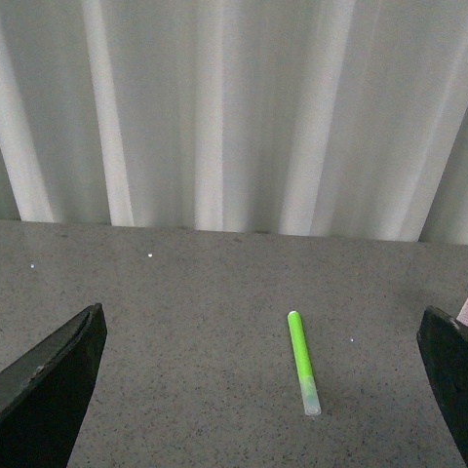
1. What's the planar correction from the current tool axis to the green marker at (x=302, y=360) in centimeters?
Adjust 7.7 centimeters right and 24.9 centimeters down.
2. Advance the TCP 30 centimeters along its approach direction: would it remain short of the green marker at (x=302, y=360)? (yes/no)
No.
